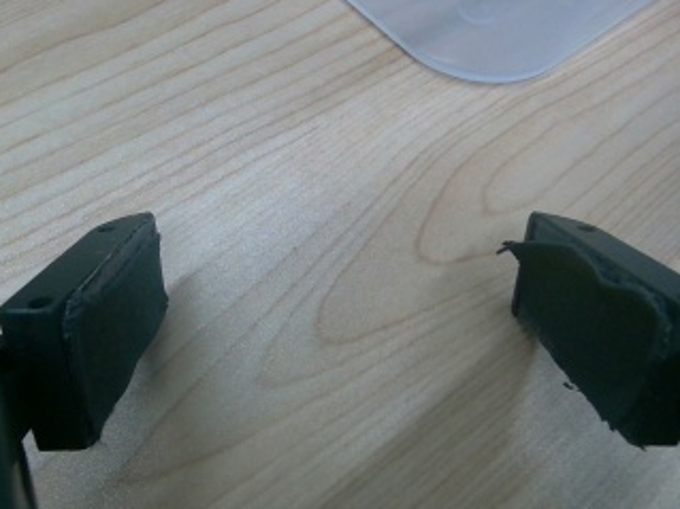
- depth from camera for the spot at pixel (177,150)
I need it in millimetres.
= 117
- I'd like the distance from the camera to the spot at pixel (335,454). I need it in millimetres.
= 91
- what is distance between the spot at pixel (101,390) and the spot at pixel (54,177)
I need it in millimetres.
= 71
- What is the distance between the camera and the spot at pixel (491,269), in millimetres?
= 109
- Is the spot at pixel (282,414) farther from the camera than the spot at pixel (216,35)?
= No
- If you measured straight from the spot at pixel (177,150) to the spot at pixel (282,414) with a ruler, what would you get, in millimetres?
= 71
